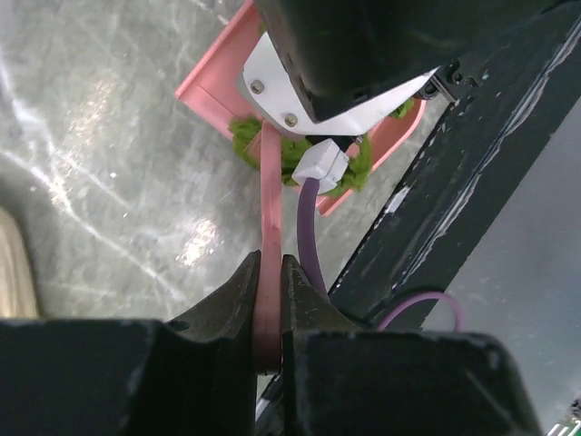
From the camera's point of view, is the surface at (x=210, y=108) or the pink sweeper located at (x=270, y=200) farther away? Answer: The surface at (x=210, y=108).
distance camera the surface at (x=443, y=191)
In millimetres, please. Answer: 326 mm.
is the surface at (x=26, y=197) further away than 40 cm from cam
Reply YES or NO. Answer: NO.
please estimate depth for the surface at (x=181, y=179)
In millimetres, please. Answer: 257 mm.
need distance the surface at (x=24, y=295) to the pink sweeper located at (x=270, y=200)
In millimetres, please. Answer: 178 mm.
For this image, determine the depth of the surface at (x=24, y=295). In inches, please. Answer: 8.6 in.
